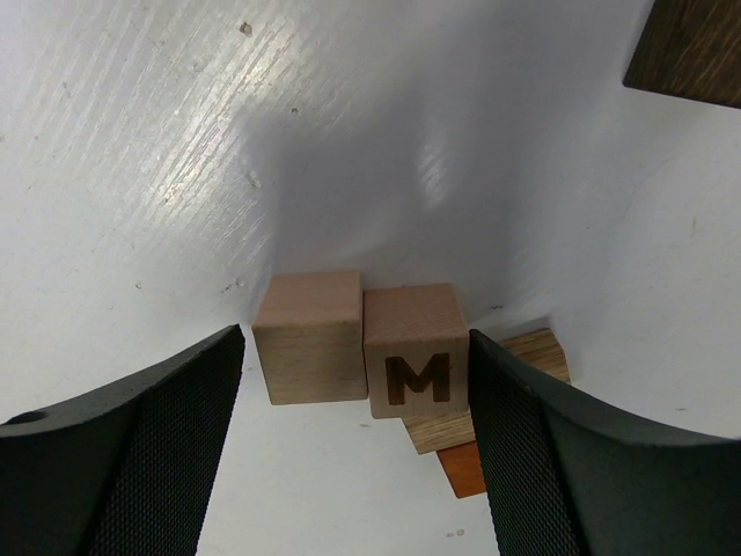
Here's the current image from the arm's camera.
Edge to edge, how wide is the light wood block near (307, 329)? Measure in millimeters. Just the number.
30
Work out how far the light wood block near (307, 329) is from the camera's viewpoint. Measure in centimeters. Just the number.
12.3
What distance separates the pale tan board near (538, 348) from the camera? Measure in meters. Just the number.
0.154
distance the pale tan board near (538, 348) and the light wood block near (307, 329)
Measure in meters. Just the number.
0.081
